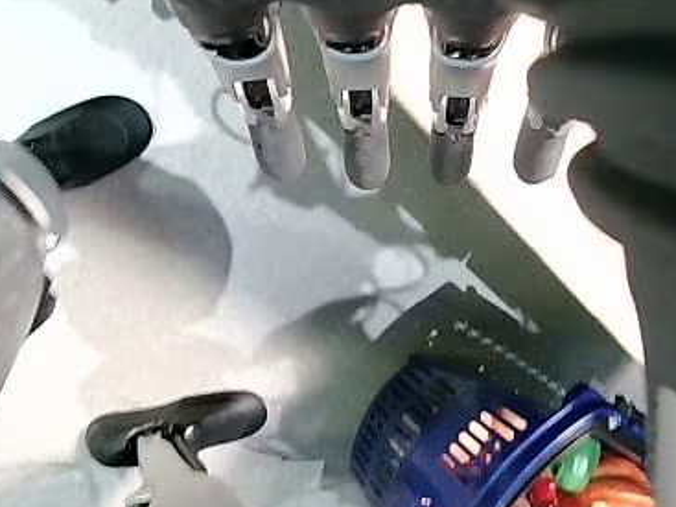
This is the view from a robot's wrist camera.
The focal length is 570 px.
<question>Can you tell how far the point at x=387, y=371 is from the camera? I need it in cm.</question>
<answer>About 81.3 centimeters.</answer>
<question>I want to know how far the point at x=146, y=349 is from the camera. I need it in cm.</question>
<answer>About 70.5 centimeters.</answer>
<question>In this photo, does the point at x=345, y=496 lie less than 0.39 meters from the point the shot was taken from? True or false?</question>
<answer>False.</answer>
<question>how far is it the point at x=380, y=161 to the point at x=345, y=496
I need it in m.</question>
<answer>About 0.784 meters.</answer>
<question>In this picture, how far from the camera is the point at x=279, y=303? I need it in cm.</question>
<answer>About 74.2 centimeters.</answer>
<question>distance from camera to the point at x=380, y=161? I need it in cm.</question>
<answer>About 16.2 centimeters.</answer>
